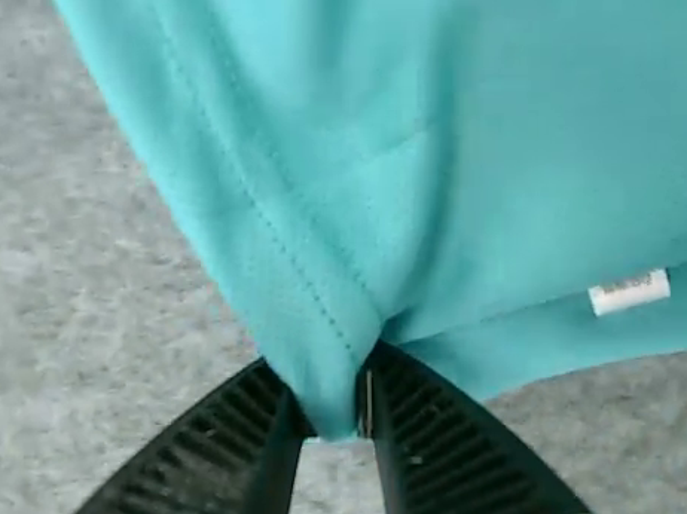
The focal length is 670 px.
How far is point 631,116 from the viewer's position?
11.0cm

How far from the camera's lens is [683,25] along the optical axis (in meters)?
0.105

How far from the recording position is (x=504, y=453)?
0.300 ft

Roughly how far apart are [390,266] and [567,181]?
34 millimetres

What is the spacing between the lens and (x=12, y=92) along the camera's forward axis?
119 millimetres

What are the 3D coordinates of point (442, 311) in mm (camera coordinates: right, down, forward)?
(18, 10, 124)

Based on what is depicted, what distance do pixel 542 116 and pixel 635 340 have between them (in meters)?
0.046

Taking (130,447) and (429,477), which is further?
(130,447)

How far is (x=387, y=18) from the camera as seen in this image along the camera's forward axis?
0.351 feet

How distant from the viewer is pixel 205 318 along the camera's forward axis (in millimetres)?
138

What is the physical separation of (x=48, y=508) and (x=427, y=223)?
114 millimetres

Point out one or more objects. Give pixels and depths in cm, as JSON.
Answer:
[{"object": "teal shirt", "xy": [504, 101], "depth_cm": 11.2}]

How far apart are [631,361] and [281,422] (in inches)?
3.02

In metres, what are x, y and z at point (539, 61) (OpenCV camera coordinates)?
(0.032, -0.032, 0.109)

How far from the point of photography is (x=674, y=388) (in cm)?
14.1

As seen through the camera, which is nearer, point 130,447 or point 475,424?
point 475,424

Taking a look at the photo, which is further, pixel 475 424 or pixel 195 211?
pixel 195 211

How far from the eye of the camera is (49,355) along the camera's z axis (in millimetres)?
144
